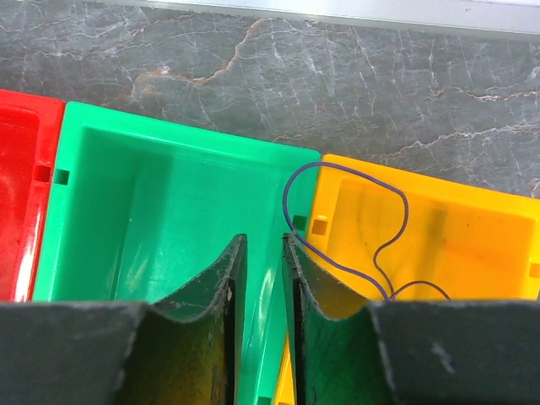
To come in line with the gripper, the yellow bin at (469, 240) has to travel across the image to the left.
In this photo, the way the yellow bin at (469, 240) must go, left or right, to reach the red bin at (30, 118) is left.
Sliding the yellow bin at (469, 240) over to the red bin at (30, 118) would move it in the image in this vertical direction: up.
